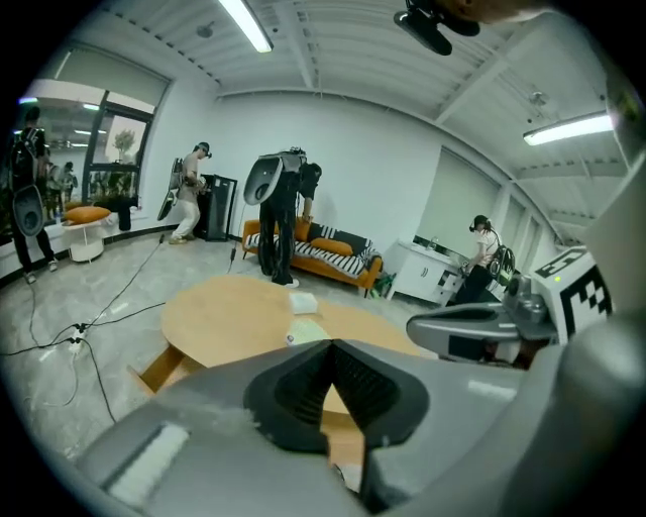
The spot at pixel (330, 262) is at a depth of 1.60m.
From the camera's viewpoint, the farther of the spot at pixel (257, 152) and the spot at pixel (198, 339) is the spot at pixel (257, 152).
Measured from the camera, the spot at pixel (443, 286) is 1.68m away.
Between the spot at pixel (445, 193) and the spot at pixel (283, 318), the object deeper in the scene is the spot at pixel (445, 193).
The z-distance from the camera to the spot at pixel (258, 285) is 0.66m.
From the spot at pixel (198, 339) to the spot at pixel (443, 286) it is 2.30m.
The spot at pixel (330, 262) lies at a distance from the spot at pixel (283, 318) of about 1.12m.
